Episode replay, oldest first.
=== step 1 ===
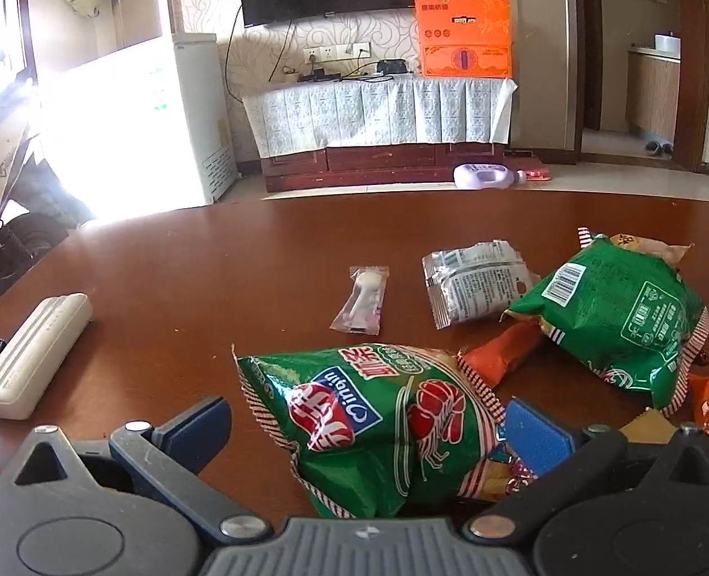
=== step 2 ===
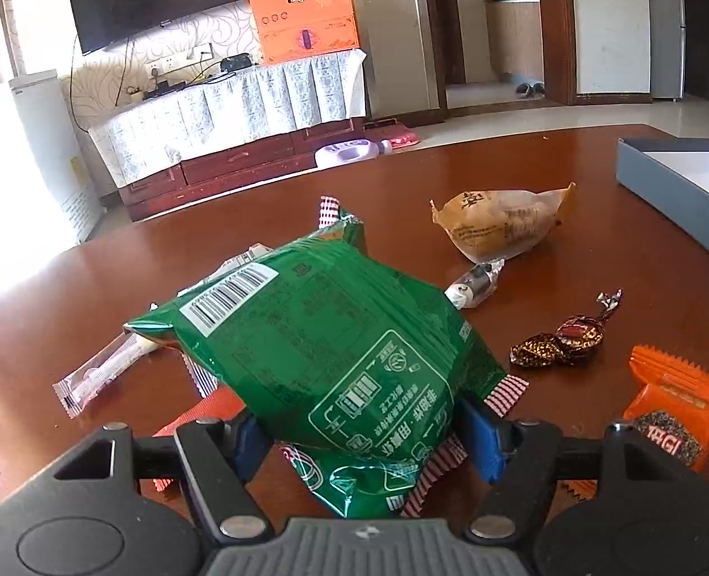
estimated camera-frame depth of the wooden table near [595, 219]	30 cm.
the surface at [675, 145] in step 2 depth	33 cm.
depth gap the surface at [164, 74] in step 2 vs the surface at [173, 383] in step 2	164 cm.
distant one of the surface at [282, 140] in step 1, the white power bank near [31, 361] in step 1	The surface at [282, 140] in step 1.
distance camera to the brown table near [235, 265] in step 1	46 cm.
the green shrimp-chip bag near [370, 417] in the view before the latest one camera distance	17 cm.
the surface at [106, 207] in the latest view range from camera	209 cm.
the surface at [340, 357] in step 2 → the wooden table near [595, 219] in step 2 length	29 cm.
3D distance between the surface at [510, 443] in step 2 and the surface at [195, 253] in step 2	33 cm.
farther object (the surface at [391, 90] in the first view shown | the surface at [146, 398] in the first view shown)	The surface at [391, 90] in the first view shown.
